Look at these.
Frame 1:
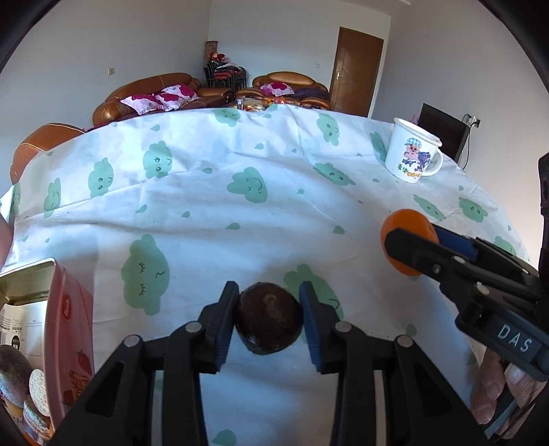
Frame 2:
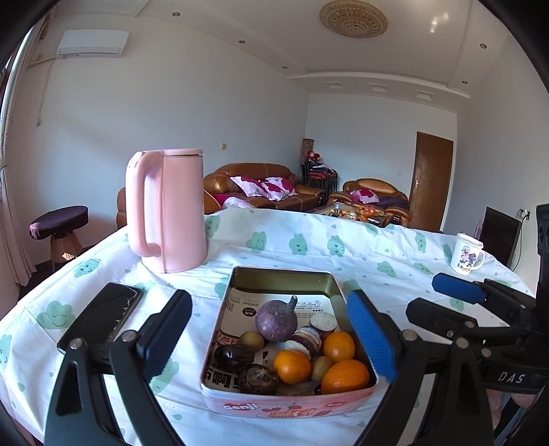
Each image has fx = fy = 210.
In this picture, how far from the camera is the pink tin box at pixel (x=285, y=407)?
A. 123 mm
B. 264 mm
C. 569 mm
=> A. 123 mm
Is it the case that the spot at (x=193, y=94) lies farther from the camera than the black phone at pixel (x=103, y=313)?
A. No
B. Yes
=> B. Yes
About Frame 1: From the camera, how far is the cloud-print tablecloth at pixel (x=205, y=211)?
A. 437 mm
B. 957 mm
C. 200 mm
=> C. 200 mm
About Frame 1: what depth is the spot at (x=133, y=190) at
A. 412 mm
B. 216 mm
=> B. 216 mm
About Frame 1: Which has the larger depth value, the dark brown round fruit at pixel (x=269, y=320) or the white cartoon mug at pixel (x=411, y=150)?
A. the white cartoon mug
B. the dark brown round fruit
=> A. the white cartoon mug
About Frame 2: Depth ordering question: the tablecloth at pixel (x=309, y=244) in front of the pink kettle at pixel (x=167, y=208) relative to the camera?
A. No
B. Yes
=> A. No
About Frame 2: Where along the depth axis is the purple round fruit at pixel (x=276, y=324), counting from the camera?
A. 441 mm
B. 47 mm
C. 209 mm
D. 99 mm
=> C. 209 mm
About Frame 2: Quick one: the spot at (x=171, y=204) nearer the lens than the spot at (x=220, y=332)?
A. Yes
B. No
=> B. No
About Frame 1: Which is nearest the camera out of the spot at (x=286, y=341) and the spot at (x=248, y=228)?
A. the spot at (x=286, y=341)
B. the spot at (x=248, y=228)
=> A. the spot at (x=286, y=341)
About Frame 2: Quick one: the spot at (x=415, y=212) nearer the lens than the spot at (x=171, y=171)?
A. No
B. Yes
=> A. No
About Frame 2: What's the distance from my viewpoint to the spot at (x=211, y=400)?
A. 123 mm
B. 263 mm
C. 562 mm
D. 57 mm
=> A. 123 mm
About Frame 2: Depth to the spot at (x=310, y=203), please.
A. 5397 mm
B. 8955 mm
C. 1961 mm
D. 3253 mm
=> D. 3253 mm
